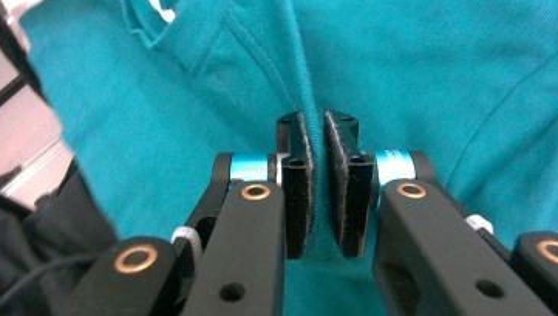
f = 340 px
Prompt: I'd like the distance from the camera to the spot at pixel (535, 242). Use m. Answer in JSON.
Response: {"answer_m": 0.060}

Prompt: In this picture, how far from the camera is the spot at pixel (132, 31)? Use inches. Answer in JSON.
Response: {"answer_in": 7.9}

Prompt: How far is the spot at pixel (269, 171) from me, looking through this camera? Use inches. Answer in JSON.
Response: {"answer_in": 3.6}

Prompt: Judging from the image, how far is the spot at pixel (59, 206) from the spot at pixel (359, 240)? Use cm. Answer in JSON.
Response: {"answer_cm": 32.4}

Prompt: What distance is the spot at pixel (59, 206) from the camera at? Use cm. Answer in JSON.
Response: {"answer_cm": 32.0}

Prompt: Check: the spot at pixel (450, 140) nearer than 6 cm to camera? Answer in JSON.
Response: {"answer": false}

